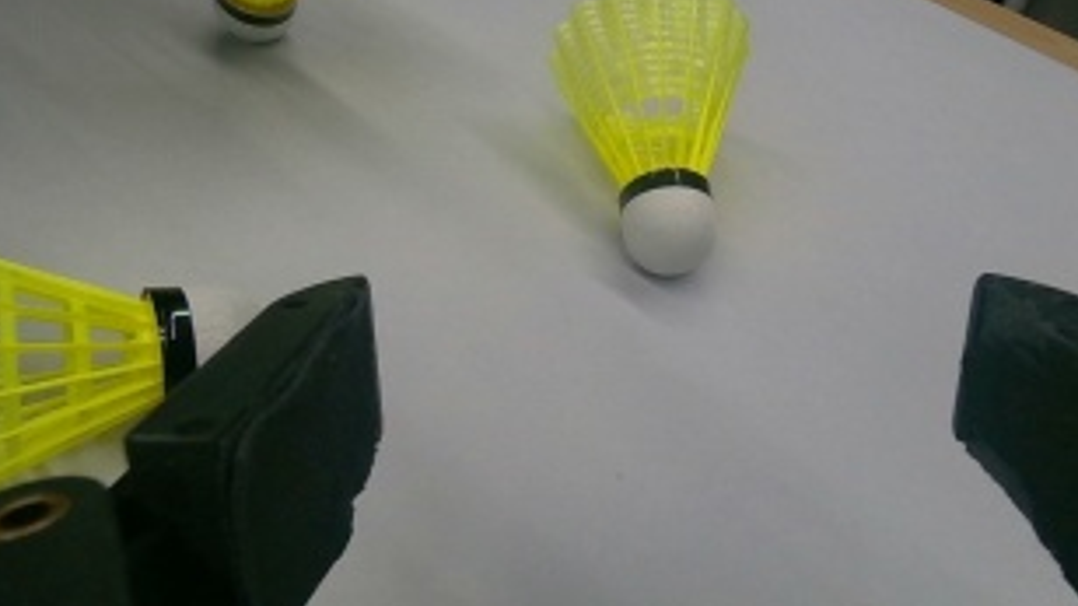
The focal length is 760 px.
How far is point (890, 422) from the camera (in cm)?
19.7
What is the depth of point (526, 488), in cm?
16.6
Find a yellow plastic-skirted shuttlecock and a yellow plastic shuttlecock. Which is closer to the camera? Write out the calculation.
Yellow plastic-skirted shuttlecock: at (15, 359), depth ≈ 12.9 cm
Yellow plastic shuttlecock: at (656, 36), depth ≈ 21.7 cm
Compare the depths: 12.9 < 21.7
Closer to the camera: yellow plastic-skirted shuttlecock
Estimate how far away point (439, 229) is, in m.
0.216
